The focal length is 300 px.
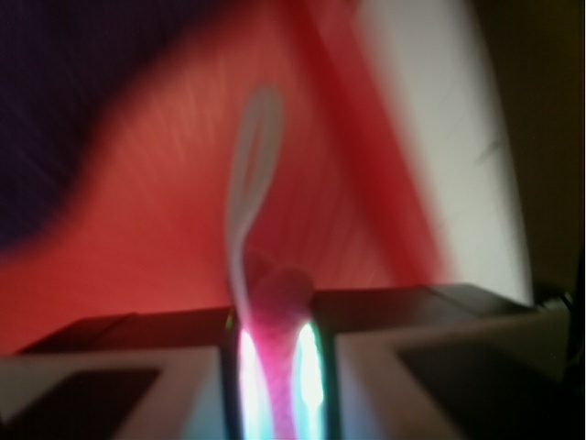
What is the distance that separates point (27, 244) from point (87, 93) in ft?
0.164

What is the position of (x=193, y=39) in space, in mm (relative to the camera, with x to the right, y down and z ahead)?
(-22, -49, 78)

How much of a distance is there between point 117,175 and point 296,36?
63 millimetres

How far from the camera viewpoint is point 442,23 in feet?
0.269

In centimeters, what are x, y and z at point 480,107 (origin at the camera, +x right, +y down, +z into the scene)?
(6.3, -3.6, 9.0)

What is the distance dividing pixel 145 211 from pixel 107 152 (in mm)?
19

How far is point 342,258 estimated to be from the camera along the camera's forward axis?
100 millimetres

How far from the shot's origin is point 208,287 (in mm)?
98

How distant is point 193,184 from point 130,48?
1.56 inches

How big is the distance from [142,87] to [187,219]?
3.9cm

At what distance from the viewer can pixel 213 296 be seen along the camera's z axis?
0.099m

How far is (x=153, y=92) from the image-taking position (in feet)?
0.263

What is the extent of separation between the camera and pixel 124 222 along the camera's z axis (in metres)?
0.090

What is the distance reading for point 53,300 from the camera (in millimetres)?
94

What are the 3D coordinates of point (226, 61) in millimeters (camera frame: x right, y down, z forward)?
(-14, -44, 80)

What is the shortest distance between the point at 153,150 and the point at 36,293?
6.2 centimetres

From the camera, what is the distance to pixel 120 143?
83mm

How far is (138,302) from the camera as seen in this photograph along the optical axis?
0.097 m
